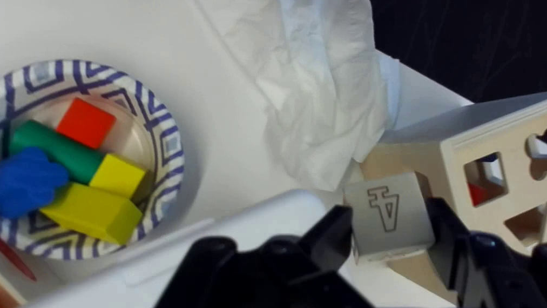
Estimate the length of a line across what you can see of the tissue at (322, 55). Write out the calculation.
Physical span ≈ 12.8 cm
Edges: (257, 88), (373, 30)
Span in the image = √((373 - 257)² + (88 - 30)²) = 130 px
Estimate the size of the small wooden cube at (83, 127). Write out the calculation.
Physical span ≈ 3.1 cm
Edges: (77, 141), (95, 106)
Span in the image = √((95 - 77)² + (141 - 106)²) = 39 px
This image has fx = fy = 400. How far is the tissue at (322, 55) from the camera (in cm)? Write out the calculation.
Depth = focal length × physical span / span in the image = 400 × 12.8 / 130 = 39.4 cm
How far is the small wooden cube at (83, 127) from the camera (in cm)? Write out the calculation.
Depth = focal length × physical span / span in the image = 400 × 3.1 / 39 = 31.8 cm
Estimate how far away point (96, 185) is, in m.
0.314
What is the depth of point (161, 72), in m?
0.356
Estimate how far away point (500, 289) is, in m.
0.095
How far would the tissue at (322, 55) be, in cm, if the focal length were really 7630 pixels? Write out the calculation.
Depth = focal length × physical span / span in the image = 7630 × 12.8 / 130 = 751.3 cm
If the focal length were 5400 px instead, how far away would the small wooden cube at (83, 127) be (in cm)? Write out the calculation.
Depth = focal length × physical span / span in the image = 5400 × 3.1 / 39 = 429.2 cm
